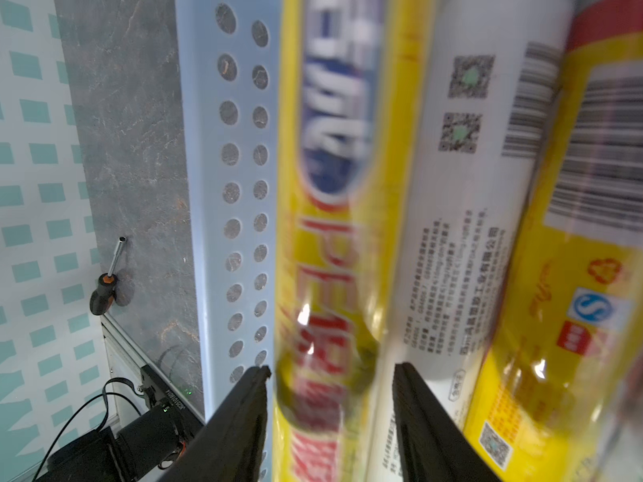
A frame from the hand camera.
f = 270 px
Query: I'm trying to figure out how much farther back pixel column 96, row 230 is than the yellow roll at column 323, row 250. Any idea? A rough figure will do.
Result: Pixel column 96, row 230 is 16 inches farther back.
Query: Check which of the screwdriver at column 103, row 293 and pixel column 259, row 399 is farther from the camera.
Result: The screwdriver at column 103, row 293 is farther.
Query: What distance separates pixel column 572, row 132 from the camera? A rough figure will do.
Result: 3 inches.
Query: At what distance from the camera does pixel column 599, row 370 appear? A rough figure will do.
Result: 3 inches, roughly.
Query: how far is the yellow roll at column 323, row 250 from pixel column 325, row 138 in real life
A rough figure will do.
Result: Roughly 1 inch.
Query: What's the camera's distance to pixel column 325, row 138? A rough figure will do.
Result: Roughly 3 inches.
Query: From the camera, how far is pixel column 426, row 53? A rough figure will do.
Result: It's about 3 inches away.
